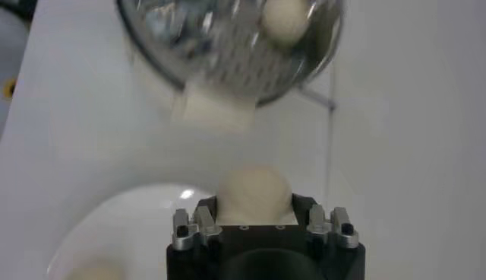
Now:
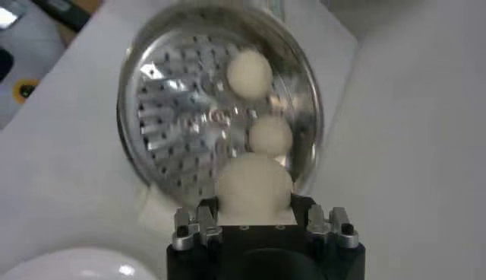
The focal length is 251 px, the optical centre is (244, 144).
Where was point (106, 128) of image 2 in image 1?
[114, 73]
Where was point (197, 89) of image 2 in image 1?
out of view
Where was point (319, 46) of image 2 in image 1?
out of view
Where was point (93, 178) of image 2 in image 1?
[121, 125]
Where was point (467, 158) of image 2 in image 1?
out of view
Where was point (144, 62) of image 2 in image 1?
out of view
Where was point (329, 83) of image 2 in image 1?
out of view
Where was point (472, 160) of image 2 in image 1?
out of view
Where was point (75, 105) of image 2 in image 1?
[73, 57]
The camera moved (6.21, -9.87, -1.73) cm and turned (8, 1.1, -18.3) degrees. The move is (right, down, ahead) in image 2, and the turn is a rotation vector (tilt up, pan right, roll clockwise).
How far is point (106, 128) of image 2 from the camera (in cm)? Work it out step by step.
Same point in image 1: (114, 73)
Lens distortion: small
Without the rotation = (114, 73) rotated by (-8, -1.1, 18.3) degrees = (136, 72)
Disparity in y = 72 - 128 = -56 px
Pixels from centre = 72 - 144 = -72 px
Depth = (focal length · move down - pixels from centre · move ahead) / disparity = (251 · (-9.87) - (-72) · (-1.73)) / (-56) = (-2477.37 - 124.56) / (-56) = -2601.93 / (-56) = 46.5 cm
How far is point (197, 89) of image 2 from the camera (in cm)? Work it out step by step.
Same point in image 1: out of view, so can't triangulate
Estimated depth ≈ 38.2 cm
